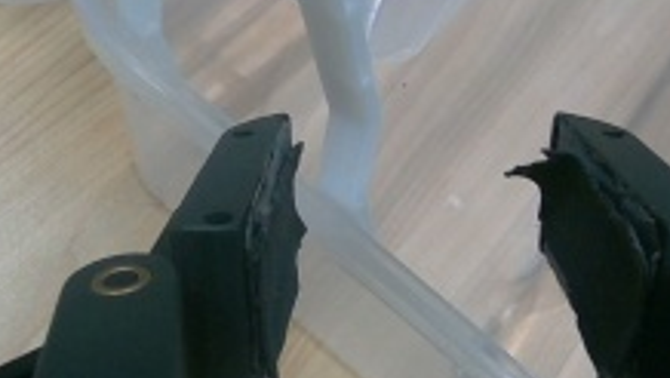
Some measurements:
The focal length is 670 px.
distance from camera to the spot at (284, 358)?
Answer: 22.3 cm.
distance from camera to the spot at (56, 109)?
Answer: 24.0 cm.
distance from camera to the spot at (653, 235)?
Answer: 7.8 cm.
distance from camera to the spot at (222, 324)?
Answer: 8.2 cm.
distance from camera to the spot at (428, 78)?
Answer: 27.3 cm.
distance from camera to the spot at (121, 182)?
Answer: 23.5 cm.
